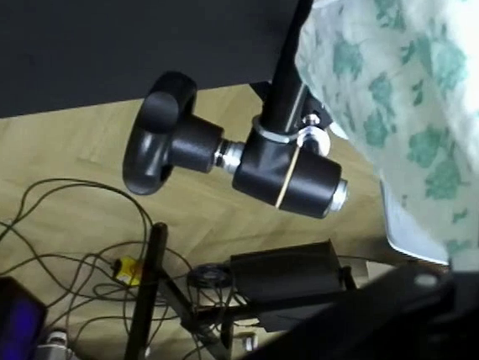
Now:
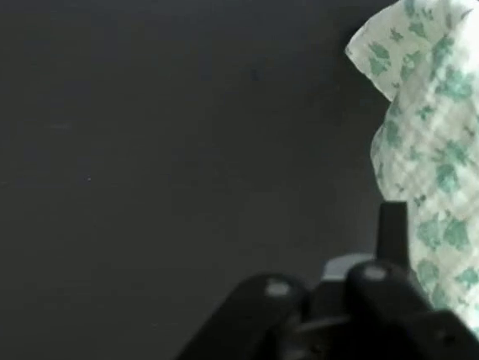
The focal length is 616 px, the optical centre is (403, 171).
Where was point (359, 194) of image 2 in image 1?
out of view
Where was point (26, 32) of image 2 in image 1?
out of view
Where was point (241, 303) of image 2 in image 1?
on the gripper
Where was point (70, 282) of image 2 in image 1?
out of view
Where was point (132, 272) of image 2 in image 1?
out of view
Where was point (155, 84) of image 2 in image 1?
out of view
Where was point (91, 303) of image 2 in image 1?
out of view
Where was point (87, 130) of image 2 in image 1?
out of view
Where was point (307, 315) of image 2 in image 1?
on the gripper
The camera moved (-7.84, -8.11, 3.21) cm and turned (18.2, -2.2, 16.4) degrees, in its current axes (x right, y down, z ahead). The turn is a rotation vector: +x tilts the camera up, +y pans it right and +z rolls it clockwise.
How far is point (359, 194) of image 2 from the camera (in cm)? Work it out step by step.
In image 1: out of view, so can't triangulate
Depth ≈ 44.7 cm
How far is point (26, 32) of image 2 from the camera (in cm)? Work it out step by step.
In image 1: out of view, so can't triangulate
Depth ≈ 34.0 cm
